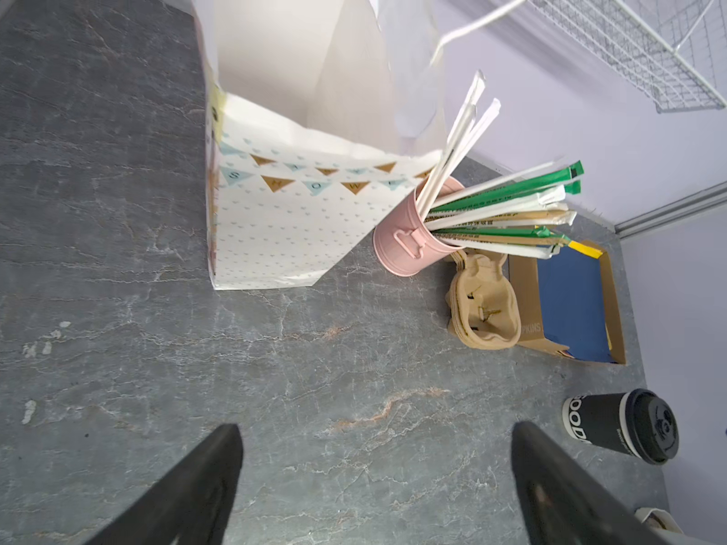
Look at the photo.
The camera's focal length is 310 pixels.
Taking 20 in as the threshold, is the point at (x=375, y=55) beyond it from the camera? Answer yes or no.
no

Taking 16 in as the threshold, is the point at (x=696, y=349) beyond it from the camera? Answer yes or no.
yes

Taking 4 in as the threshold, is the white paper bag at (x=288, y=212) beyond it from the camera? Answer yes or no.
yes

Taking 70 in as the threshold, is the point at (x=655, y=257) beyond it from the camera? Answer yes or no.
no

Taking 13 in as the threshold, is the point at (x=373, y=275) beyond it from the camera? Answer yes or no.
yes

Taking 9.9 in as the threshold, is the point at (x=487, y=305) beyond it from the camera? Answer yes or no.
yes

